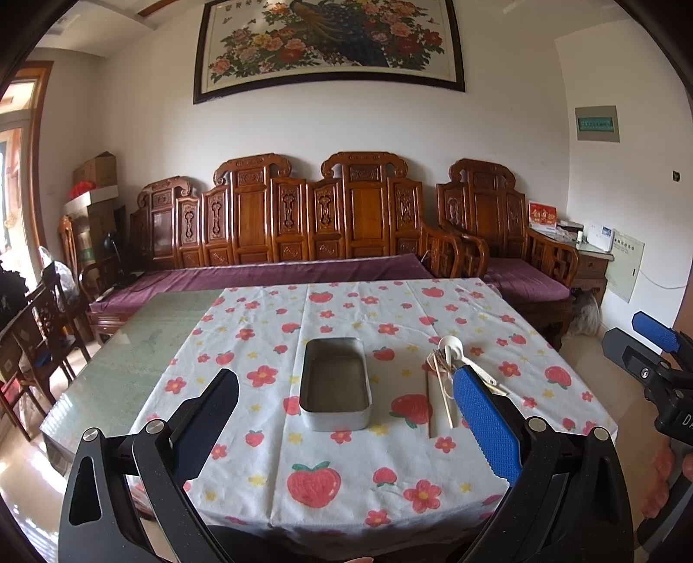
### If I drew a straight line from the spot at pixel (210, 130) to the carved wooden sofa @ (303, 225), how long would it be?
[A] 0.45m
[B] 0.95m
[B]

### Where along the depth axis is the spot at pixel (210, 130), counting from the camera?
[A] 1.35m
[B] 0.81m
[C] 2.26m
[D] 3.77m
[A]

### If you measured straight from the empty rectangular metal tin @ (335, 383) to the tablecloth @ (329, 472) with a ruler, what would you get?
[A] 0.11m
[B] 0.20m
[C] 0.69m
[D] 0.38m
[B]

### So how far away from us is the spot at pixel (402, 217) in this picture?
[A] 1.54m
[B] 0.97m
[A]

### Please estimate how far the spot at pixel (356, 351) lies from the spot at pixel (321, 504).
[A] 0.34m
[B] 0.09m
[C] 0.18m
[A]

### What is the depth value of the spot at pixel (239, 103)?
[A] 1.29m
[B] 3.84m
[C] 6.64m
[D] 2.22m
[A]

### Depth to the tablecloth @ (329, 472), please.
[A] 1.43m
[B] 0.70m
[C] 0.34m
[C]

